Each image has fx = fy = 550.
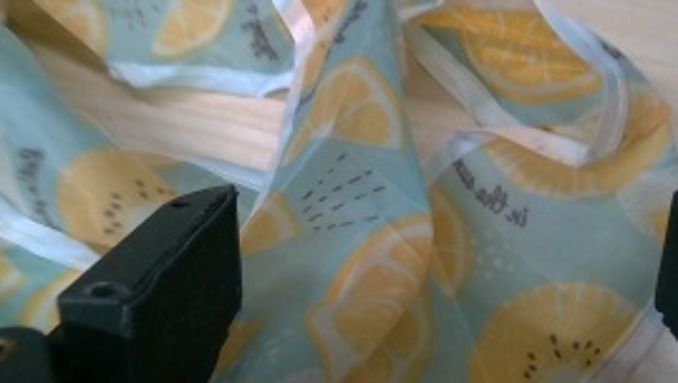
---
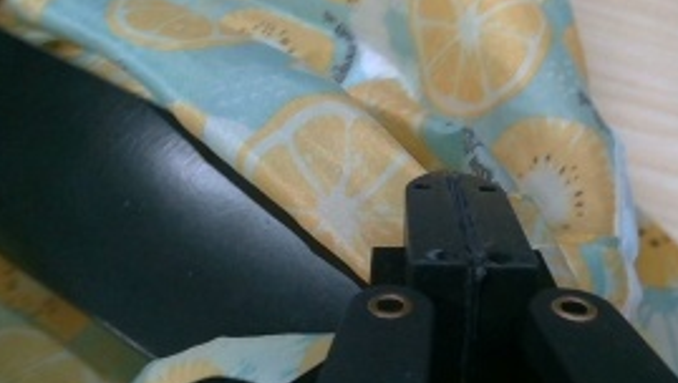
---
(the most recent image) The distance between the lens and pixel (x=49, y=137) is 15.7 centimeters.
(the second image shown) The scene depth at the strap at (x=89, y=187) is 14.5 centimeters.
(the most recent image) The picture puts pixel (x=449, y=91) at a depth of 17.3 centimeters.
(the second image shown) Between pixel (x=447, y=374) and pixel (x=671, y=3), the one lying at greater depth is pixel (x=671, y=3).
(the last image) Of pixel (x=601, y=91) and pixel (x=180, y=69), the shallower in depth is pixel (x=180, y=69).
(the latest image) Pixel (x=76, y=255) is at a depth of 13.4 centimeters.
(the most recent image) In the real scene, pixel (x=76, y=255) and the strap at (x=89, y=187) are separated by 1.9 centimeters, point to point.
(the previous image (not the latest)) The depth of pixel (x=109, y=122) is 17.5 centimeters.
